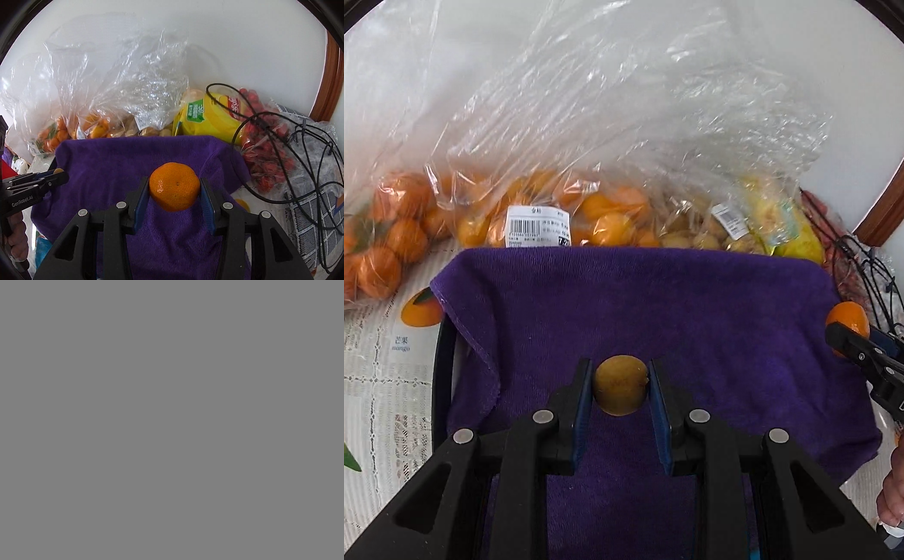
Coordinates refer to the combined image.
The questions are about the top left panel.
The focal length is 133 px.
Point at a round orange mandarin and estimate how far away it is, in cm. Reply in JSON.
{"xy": [175, 186], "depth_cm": 9.7}
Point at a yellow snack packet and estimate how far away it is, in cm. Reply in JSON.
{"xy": [210, 116], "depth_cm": 20.1}
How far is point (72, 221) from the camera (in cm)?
5.0
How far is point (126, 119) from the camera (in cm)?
21.9
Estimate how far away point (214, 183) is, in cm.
13.8
